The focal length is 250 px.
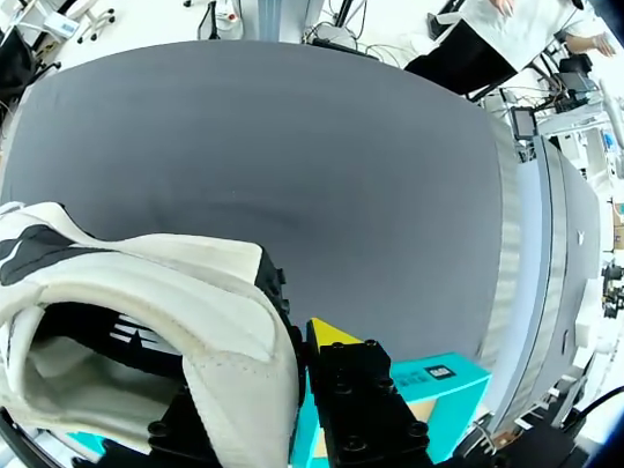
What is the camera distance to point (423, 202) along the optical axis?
455 mm

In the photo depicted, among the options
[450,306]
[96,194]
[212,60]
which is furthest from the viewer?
[450,306]

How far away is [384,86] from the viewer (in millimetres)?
447

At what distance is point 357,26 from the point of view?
4.121ft

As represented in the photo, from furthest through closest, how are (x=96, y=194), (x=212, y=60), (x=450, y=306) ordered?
(x=450, y=306) → (x=212, y=60) → (x=96, y=194)

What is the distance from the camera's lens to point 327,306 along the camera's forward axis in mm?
416

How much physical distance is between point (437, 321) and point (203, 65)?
0.737 meters

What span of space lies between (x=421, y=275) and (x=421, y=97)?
39.8cm

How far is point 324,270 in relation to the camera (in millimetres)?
416

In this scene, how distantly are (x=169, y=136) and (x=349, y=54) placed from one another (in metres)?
0.422

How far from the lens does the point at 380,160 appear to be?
43.9 cm

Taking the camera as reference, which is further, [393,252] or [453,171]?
[453,171]

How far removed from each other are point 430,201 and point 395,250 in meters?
0.130

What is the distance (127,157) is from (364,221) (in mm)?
468

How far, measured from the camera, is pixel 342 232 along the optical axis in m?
0.423

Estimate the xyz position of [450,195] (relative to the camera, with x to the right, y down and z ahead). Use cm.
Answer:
(30.4, -8.0, 46.9)

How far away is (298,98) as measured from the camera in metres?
0.413

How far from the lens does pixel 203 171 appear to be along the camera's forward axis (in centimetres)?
38.2

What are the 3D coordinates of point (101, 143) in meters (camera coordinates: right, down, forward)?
(-0.435, -0.187, 0.340)

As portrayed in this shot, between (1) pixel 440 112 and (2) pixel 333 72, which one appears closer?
(2) pixel 333 72

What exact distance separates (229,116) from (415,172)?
14.81 inches

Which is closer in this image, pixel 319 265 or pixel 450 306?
pixel 319 265

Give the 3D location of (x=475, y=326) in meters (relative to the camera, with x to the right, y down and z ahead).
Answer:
(0.418, 0.233, 0.484)
